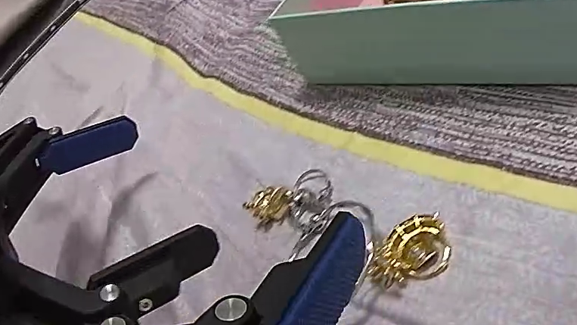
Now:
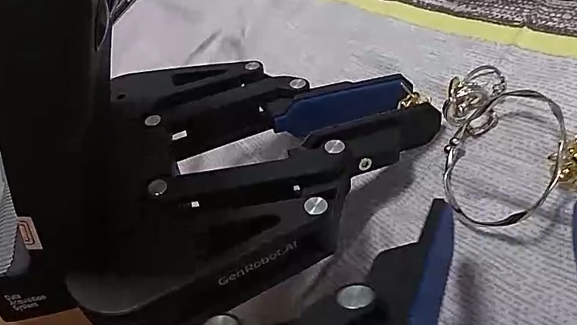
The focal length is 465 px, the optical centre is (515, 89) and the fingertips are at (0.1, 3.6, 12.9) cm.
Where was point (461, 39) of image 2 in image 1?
[303, 140]
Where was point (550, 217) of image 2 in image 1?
[364, 308]
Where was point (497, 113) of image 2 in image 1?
[322, 213]
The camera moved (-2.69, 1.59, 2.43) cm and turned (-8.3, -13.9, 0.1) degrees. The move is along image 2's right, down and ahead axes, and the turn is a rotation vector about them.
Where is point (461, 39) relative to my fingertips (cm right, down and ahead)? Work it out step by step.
Match in image 1: (303, 140)
Lens distortion: too large to triangulate
Depth ≈ 21.3 cm
Right of the camera = (x - centre x) · depth / focal length = (461 - 515) · 21.3 / 465 = -2.5 cm
Down from the camera = (y - centre y) · depth / focal length = (39 - 89) · 21.3 / 465 = -2.3 cm
From the fingertips = (right, down, depth) - fingertips = (-2.5, -2.3, 21.3) - (0.1, 3.6, 12.9) = (-2.6, -5.9, 8.4) cm
Between the fingers? no
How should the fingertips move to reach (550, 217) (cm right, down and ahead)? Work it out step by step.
Match in image 1: (364, 308)
Lens distortion: too large to triangulate
Depth ≈ 13.9 cm
Right of the camera = (x - centre x) · depth / focal length = (550 - 515) · 13.9 / 465 = 1.0 cm
Down from the camera = (y - centre y) · depth / focal length = (217 - 89) · 13.9 / 465 = 3.8 cm
From the fingertips = (right, down, depth) - fingertips = (1.0, 3.8, 13.9) - (0.1, 3.6, 12.9) = (0.9, 0.2, 1.0) cm
Between the fingers? maybe
